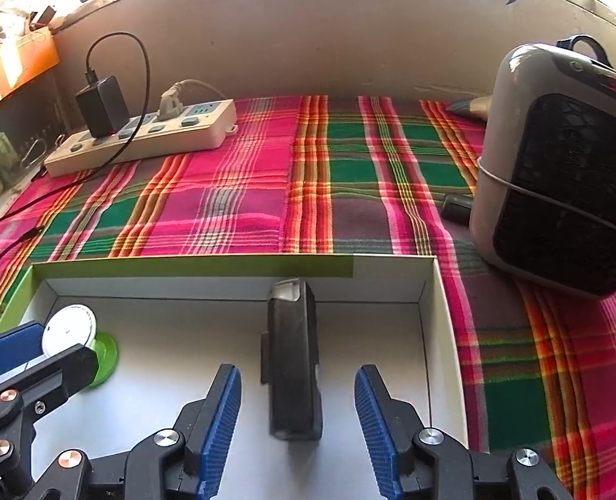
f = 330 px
Question: Estimate the distance between the camera and the white lid seen at (70, 327). Use cm.
Answer: 13 cm

Question: am i right that the surface at (348, 344) is further from camera than the surface at (203, 203)
Answer: no

Question: Are the camera and the surface at (76, 381) more than 5.2 cm apart?
Answer: yes

Question: is the surface at (70, 180) behind the surface at (386, 186) depth-wise
Answer: yes

Question: How far would I have to move to get from the surface at (348, 344) to the white lid seen at (70, 327) in a straight line (cm)?
Answer: 14 cm

Question: What depth would a depth sensor at the camera report for the surface at (40, 224) (cm)?
Answer: 26 cm

